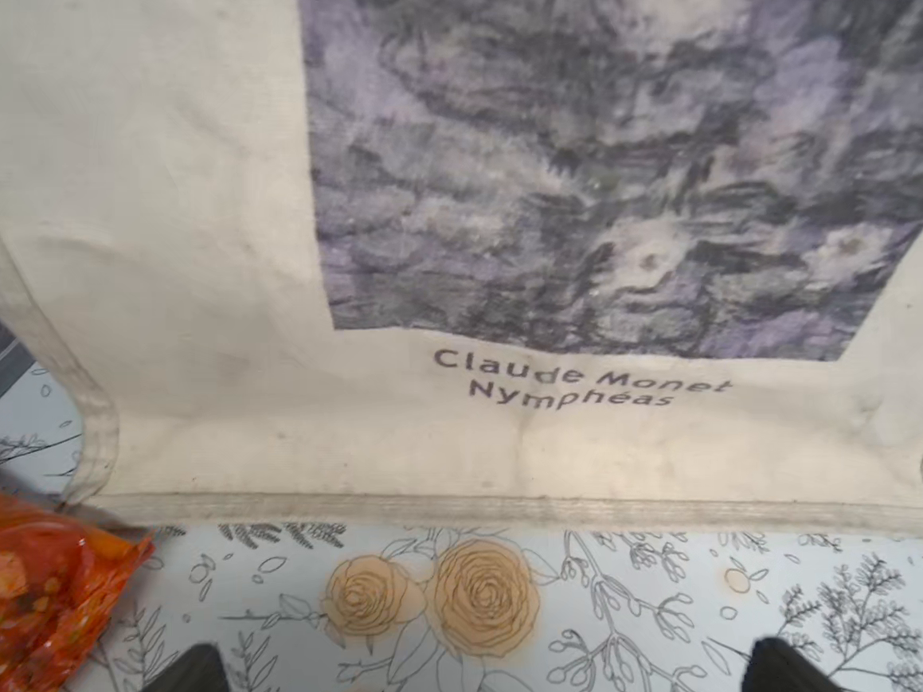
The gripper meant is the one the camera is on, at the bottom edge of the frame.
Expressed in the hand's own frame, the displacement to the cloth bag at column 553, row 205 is 0.018 m right, 0.061 m up and 0.068 m forward.
